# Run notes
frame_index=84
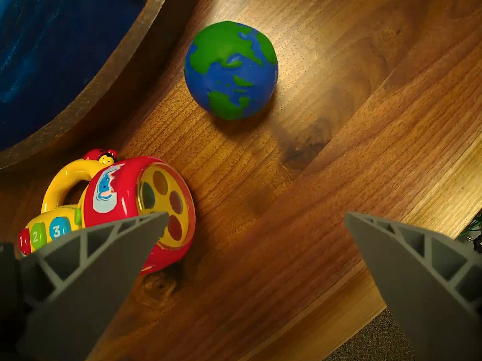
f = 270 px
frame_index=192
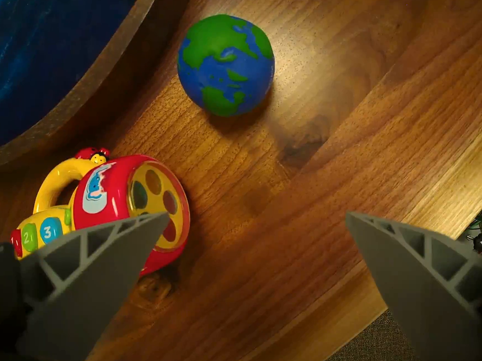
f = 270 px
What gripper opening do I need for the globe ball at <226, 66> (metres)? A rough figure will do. about 0.06 m
